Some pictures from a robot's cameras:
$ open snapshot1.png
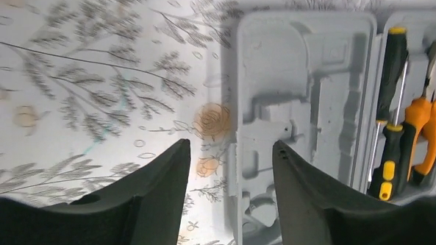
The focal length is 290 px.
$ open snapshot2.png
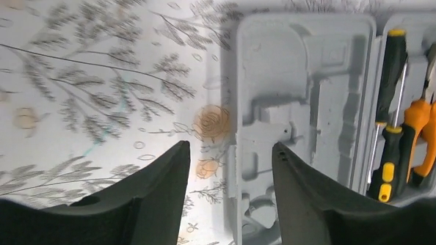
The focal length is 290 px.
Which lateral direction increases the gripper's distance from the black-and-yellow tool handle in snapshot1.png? Left.
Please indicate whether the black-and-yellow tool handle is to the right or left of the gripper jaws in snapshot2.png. Right.
